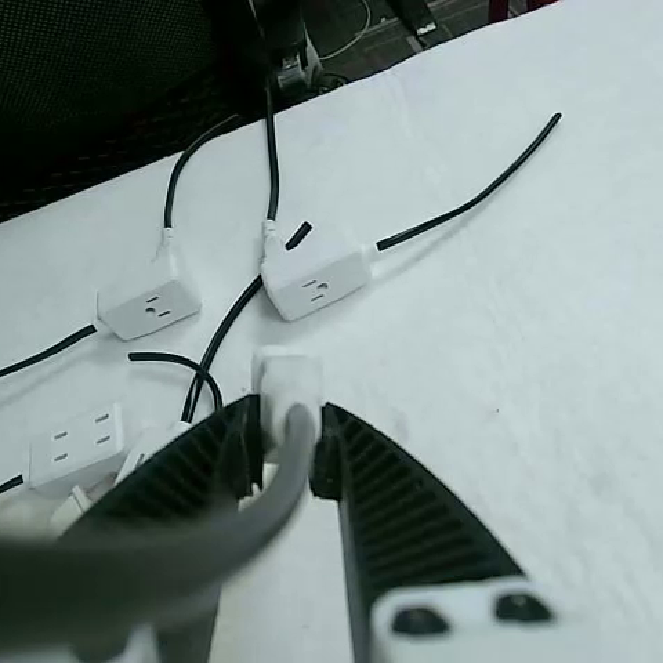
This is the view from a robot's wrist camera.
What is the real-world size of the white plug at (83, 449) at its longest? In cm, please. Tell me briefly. End to end, the white plug at (83, 449) spans about 5.0 centimeters.
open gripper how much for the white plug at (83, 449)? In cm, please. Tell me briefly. The physical width of the white plug at (83, 449) comes out to 3.3 centimeters.
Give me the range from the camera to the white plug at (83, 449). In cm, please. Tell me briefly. Seen from the camera, the white plug at (83, 449) lies at a depth of 28.3 centimeters.
